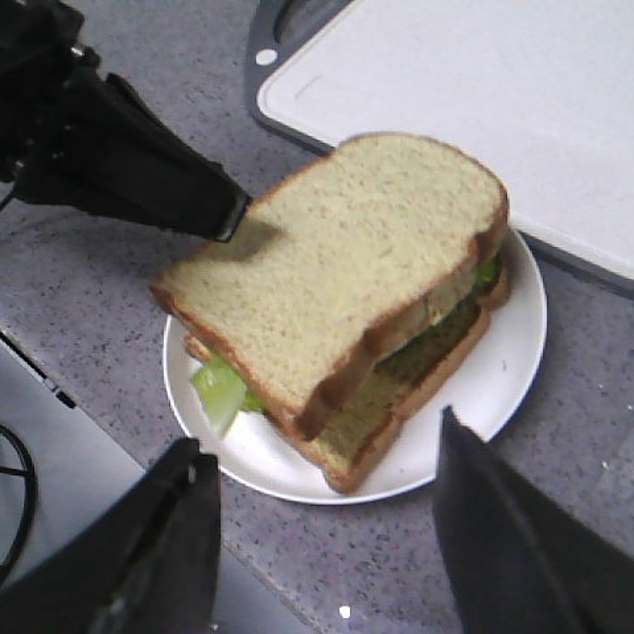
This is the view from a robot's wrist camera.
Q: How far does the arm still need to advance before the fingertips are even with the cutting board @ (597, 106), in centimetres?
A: 28.2
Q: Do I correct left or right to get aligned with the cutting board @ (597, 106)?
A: right
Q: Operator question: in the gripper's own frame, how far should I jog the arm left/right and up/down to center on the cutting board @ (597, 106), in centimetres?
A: 15.5 right; 4.5 up
